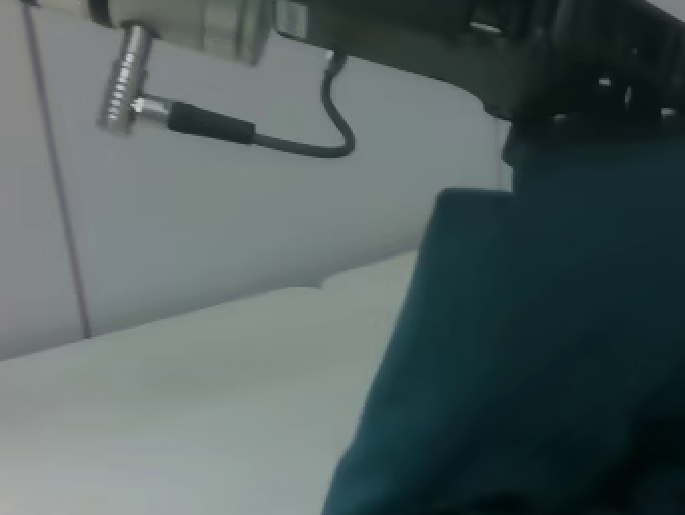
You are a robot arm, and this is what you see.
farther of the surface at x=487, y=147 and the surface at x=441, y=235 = The surface at x=487, y=147
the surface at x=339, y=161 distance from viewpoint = 0.970 metres
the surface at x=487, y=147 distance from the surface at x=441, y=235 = 0.591 metres
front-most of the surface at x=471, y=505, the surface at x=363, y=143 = The surface at x=471, y=505
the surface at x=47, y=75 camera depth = 0.835 metres
